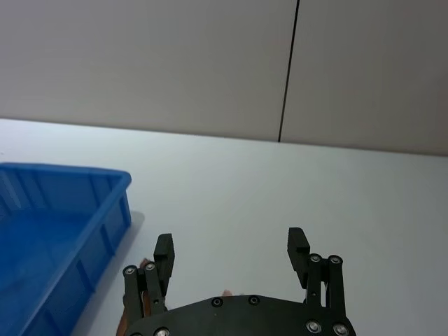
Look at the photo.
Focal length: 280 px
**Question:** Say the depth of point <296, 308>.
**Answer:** roughly 10.6 cm

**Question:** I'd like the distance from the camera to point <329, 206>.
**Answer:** roughly 40.3 cm

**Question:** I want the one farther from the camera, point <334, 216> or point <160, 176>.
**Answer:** point <160, 176>

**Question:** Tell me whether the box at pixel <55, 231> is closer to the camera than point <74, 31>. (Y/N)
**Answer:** Y

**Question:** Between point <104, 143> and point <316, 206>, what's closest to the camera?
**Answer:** point <316, 206>

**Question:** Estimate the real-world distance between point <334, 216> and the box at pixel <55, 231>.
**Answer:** roughly 36.8 cm

